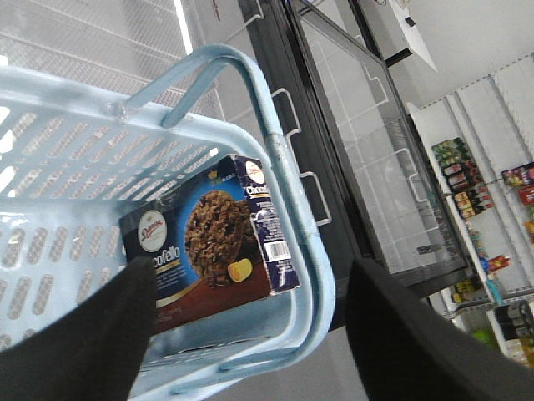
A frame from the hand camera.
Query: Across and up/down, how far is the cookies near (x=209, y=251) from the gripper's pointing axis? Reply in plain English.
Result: The in-plane displacement from the gripper axis to the cookies near (x=209, y=251) amounts to 1.4 in left and 4.2 in down.
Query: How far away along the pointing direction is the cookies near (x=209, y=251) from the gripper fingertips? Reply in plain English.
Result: The approach-axis offset between the TCP and the cookies near (x=209, y=251) is 7.7 in.
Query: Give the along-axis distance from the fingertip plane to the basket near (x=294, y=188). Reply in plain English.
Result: The fingertips would come level with the basket near (x=294, y=188) after a forward move of 3.2 in.
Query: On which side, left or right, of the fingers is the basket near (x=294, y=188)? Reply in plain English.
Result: The side of the gripper that the basket near (x=294, y=188) is on is the right.
